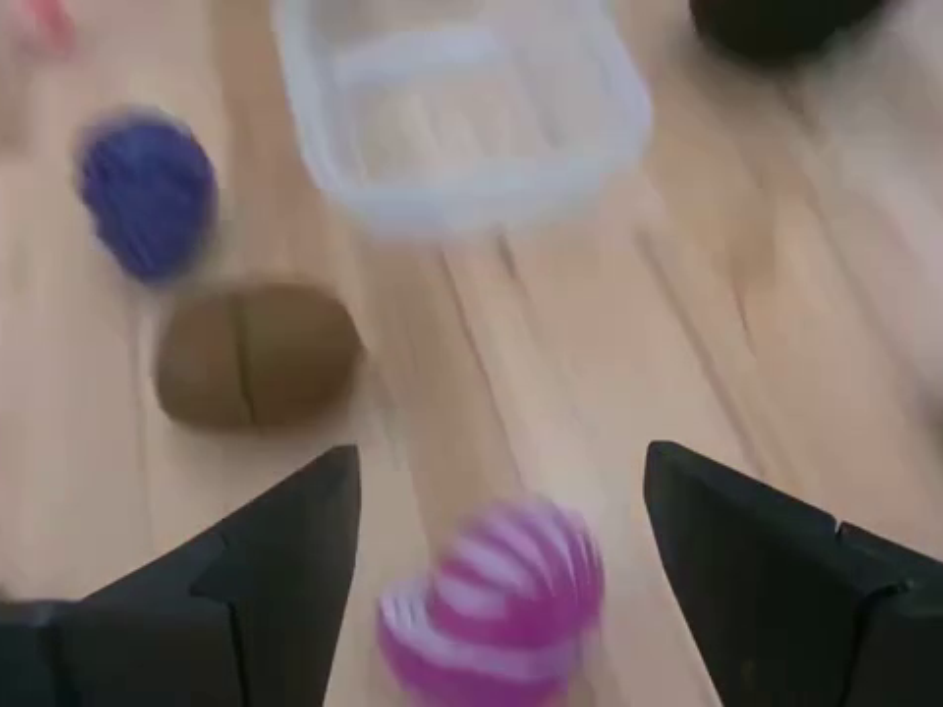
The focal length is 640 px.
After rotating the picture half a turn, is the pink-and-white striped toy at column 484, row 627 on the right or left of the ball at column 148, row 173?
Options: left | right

left

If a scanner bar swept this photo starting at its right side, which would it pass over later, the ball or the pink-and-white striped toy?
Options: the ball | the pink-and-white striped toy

the ball

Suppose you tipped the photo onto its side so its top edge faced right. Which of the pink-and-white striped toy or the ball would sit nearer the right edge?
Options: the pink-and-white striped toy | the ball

the ball

